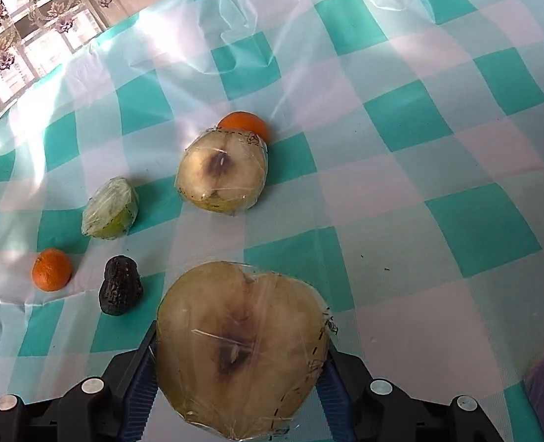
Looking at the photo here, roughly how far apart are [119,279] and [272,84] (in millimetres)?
206

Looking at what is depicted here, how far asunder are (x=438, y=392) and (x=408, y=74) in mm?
233

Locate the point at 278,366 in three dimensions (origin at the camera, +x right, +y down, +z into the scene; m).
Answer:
(0.003, 0.043, 0.083)

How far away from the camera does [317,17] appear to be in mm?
231

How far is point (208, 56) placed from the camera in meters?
0.255

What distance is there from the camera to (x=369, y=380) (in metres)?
0.075

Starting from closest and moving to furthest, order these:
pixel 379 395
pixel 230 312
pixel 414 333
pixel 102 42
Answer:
pixel 379 395
pixel 230 312
pixel 414 333
pixel 102 42

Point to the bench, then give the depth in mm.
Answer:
[482, 133], 184 mm

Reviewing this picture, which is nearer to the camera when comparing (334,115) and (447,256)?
(447,256)

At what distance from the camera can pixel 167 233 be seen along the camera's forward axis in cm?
22.6

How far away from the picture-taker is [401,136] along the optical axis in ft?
0.697

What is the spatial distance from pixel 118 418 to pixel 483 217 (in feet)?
0.613

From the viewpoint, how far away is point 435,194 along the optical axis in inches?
6.52

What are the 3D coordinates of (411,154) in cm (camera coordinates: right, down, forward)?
(9.9, -4.8, 19.8)

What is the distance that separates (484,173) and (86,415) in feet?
0.751

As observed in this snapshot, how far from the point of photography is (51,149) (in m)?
0.278

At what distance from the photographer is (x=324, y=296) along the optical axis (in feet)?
0.472
